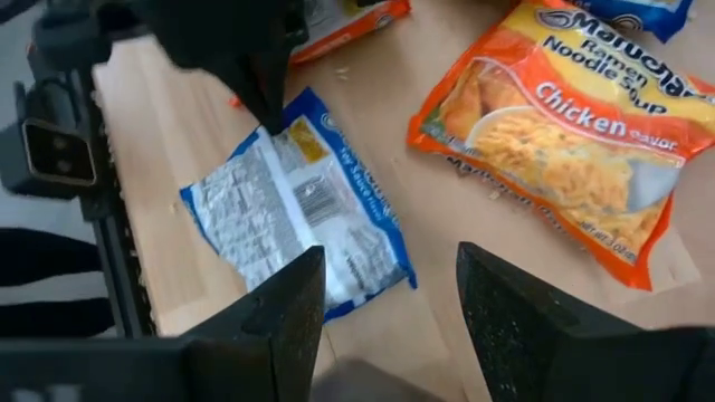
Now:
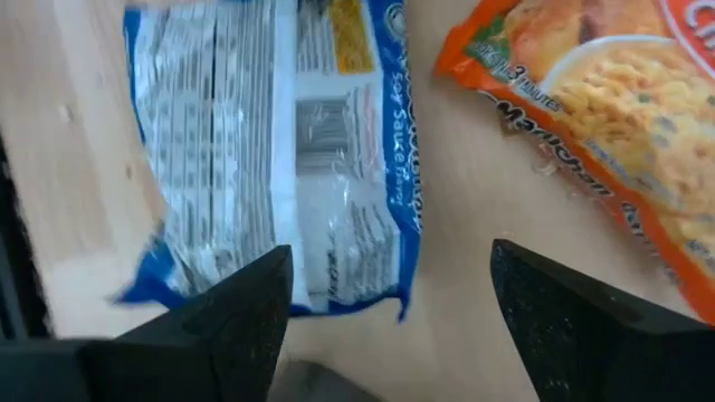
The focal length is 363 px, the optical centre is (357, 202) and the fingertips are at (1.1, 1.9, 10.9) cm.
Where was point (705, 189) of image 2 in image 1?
[578, 188]
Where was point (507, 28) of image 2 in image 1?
[441, 113]
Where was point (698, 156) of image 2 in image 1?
[566, 169]
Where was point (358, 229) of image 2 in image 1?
[359, 242]
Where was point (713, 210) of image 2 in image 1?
[588, 200]
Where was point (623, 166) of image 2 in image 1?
[528, 183]
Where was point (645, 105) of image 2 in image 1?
[525, 145]
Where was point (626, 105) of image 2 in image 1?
[515, 146]
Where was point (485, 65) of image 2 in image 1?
[432, 136]
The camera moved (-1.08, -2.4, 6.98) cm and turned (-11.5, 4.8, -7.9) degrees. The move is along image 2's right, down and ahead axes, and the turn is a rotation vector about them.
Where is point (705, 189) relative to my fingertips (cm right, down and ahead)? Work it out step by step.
Same point in image 1: (578, 188)
Lens distortion: small
Corrected for the turn = (578, 188) rotated by (11.5, -4.8, 7.9) degrees = (547, 144)
Shift in x = 547 − 705 = -158 px
Pixels from centre = 547 − 357 = 190 px
Depth = (focal length × move right − pixels from centre × move ahead) ÷ shift = (363 × (-1.08) − 190 × 6.98) ÷ (-158) = (-392.04 − 1326.2) ÷ (-158) = -1718.24 ÷ (-158) = 10.9 cm
Right of the camera ≈ 10.6 cm
Down from the camera ≈ -0.4 cm
Offset = (right, down, depth) − fingertips = (10.6, -0.4, 10.9) − (1.1, 1.9, 10.9) = (9.5, -2.3, 0.0) cm
Between the fingers? no
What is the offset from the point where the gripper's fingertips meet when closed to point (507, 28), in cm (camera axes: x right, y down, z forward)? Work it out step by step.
Same point in image 1: (441, 113)
Lens distortion: small
Corrected for the turn = (441, 113) rotated by (11.5, -4.8, 7.9) degrees = (431, 45)
Shift in x = 431 − 507 = -76 px
Pixels from centre = 431 − 357 = 74 px
Depth = (focal length × move right − pixels from centre × move ahead) ÷ shift = (363 × (-1.08) − 74 × 6.98) ÷ (-76) = (-392.04 − 516.52) ÷ (-76) = -908.56 ÷ (-76) = 12.0 cm
Right of the camera = (x − centre x) × depth ÷ focal length = (507 − 357) × 12.0 ÷ 363 = 5.0 cm
Down from the camera = (y − centre y) × depth ÷ focal length = (28 − 202) × 12.0 ÷ 363 = -5.8 cm
Offset = (right, down, depth) − fingertips = (5.0, -5.8, 12.0) − (1.1, 1.9, 10.9) = (3.9, -7.7, 1.1) cm
Between the fingers? no
